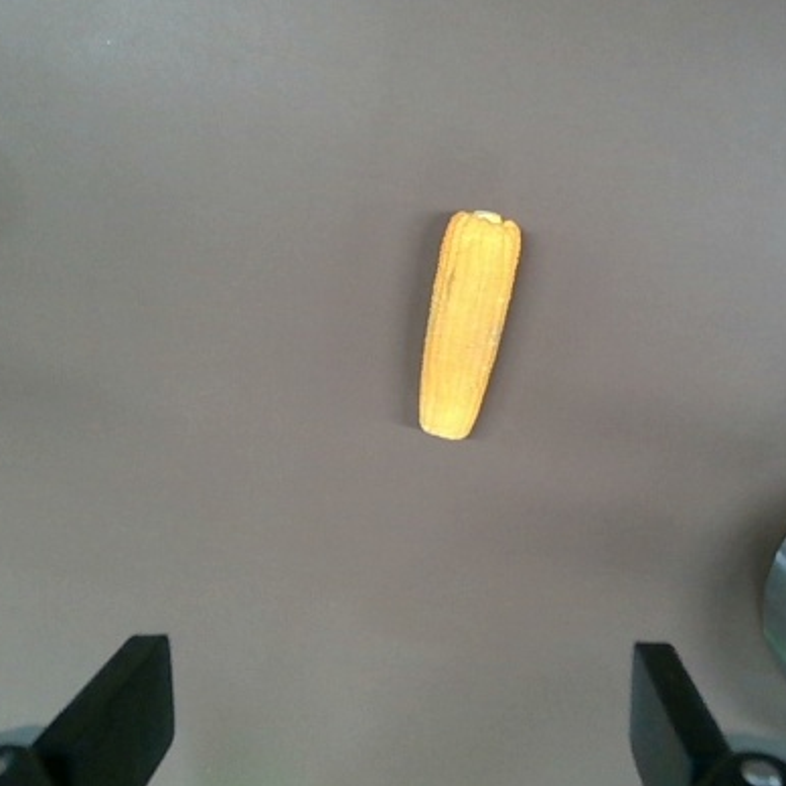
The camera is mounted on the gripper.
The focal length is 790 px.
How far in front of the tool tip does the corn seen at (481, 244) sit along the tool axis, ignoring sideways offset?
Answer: 35.1 cm
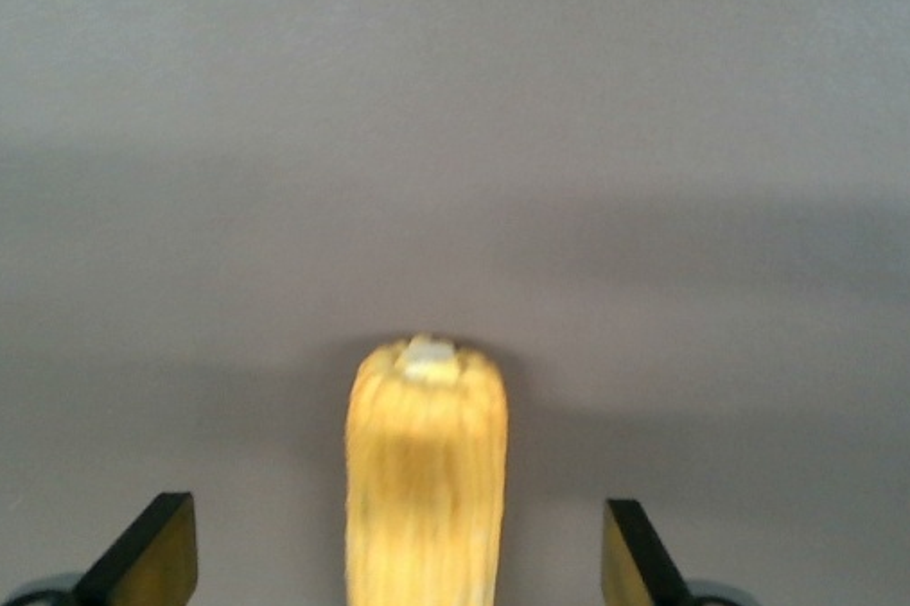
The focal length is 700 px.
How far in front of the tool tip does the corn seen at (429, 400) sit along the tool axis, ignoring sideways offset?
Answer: 4.1 cm
